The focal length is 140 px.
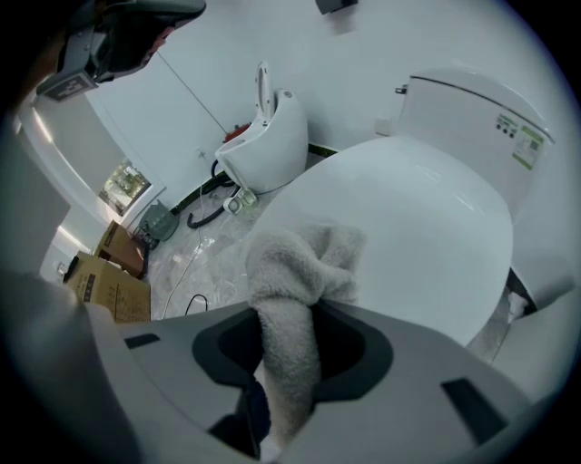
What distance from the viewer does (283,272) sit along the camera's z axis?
0.092 m

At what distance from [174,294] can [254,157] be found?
106.2 cm

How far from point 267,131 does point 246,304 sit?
33.59 inches

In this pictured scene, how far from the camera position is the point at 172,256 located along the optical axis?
0.942 metres

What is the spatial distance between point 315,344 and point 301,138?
981 millimetres

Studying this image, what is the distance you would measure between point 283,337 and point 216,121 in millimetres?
1679

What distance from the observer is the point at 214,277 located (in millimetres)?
710

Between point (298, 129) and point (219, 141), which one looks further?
point (219, 141)

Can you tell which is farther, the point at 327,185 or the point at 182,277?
the point at 182,277

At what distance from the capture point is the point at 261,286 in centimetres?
8.6

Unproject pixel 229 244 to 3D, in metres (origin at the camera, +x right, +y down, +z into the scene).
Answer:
(-0.407, 0.070, 0.823)

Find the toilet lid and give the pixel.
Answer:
(409, 217)

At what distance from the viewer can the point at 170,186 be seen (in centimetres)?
115.5

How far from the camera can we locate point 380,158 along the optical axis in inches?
8.46

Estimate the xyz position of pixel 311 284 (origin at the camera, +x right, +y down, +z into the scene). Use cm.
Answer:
(1.3, 3.5, 9.0)

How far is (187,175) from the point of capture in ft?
3.945

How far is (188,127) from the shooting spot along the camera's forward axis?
925 millimetres

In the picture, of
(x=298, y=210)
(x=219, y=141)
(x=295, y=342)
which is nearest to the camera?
(x=295, y=342)
